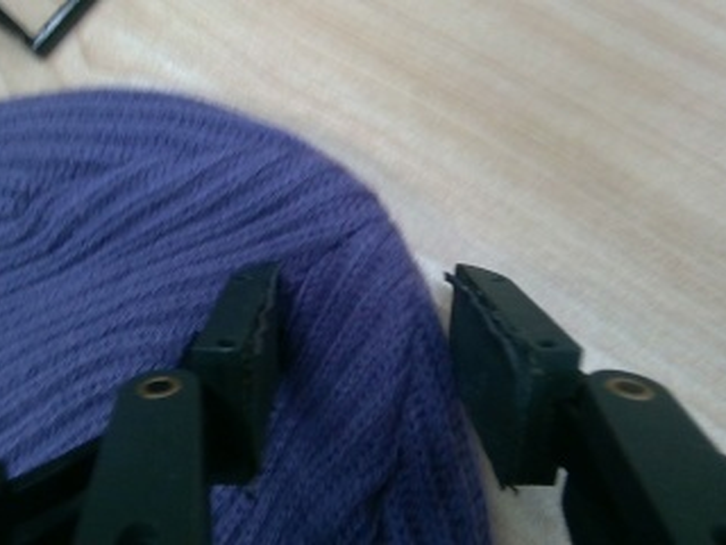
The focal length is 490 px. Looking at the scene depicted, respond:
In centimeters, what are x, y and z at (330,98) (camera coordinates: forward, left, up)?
(13.2, 0.9, 4.7)

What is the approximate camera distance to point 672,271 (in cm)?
11.8

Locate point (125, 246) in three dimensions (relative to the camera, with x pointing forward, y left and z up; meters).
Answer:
(0.103, 0.051, 0.006)

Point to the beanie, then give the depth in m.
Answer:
(71, 307), 0.099 m

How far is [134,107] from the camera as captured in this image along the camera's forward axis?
0.11 metres

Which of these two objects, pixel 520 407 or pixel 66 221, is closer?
pixel 520 407

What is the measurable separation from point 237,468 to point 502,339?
43mm

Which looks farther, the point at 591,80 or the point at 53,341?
the point at 591,80

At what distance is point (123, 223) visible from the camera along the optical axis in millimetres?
103

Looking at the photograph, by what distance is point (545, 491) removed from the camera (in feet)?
0.35

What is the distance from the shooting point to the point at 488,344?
3.16 inches

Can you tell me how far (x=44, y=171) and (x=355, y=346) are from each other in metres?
0.08

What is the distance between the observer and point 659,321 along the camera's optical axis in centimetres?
11.6

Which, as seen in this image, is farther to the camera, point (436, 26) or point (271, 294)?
point (436, 26)

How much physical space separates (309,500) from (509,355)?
1.80 inches

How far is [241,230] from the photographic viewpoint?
0.335 ft

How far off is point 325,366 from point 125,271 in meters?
0.05

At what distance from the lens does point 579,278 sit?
0.390ft
